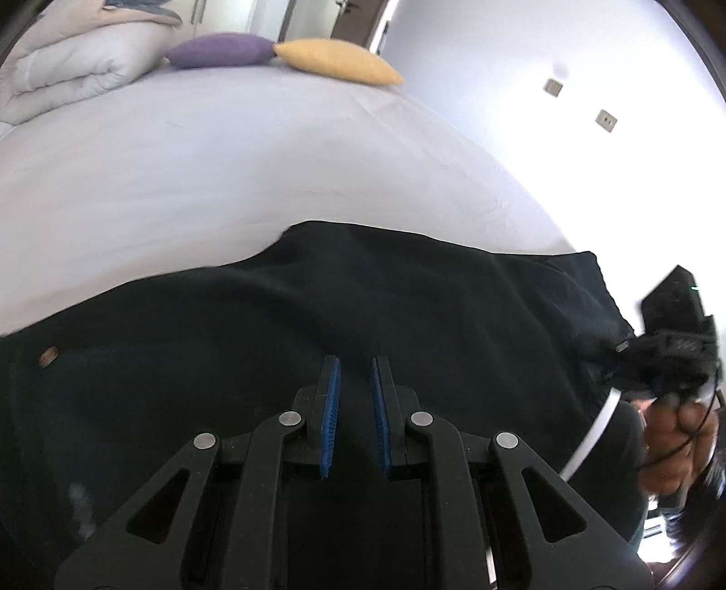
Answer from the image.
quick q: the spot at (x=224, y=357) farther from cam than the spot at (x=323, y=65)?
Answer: nope
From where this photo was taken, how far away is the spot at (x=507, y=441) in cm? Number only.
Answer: 6.0
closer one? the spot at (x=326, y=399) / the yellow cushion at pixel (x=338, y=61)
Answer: spot at (x=326, y=399)
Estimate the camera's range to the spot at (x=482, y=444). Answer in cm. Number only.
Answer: 6.6
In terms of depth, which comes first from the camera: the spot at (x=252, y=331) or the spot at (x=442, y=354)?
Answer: spot at (x=252, y=331)
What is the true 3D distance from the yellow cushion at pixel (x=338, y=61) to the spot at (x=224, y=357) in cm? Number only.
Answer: 100.3
